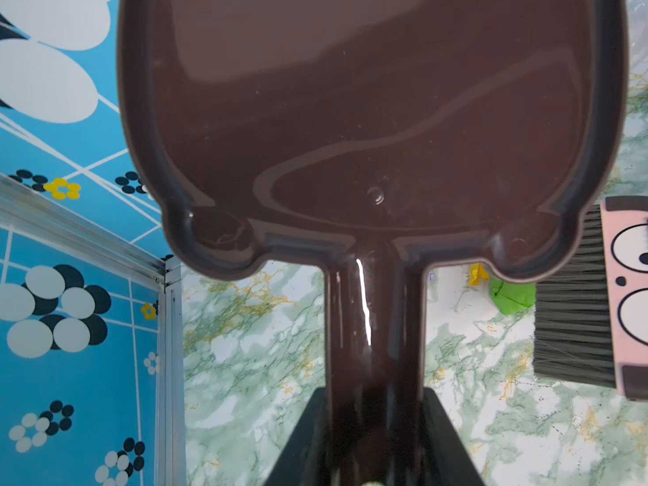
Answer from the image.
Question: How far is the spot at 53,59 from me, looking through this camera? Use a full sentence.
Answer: The range from the camera to the spot at 53,59 is 38.4 cm.

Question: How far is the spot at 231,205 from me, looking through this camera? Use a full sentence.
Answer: The range from the camera to the spot at 231,205 is 9.2 cm.

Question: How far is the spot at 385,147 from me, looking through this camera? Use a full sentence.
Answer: The range from the camera to the spot at 385,147 is 8.5 cm.

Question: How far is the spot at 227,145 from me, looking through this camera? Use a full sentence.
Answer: The range from the camera to the spot at 227,145 is 9.4 cm.

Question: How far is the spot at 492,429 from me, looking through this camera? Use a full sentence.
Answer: The range from the camera to the spot at 492,429 is 32.0 cm.

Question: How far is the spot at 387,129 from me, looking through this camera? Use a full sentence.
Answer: The range from the camera to the spot at 387,129 is 8.5 cm.

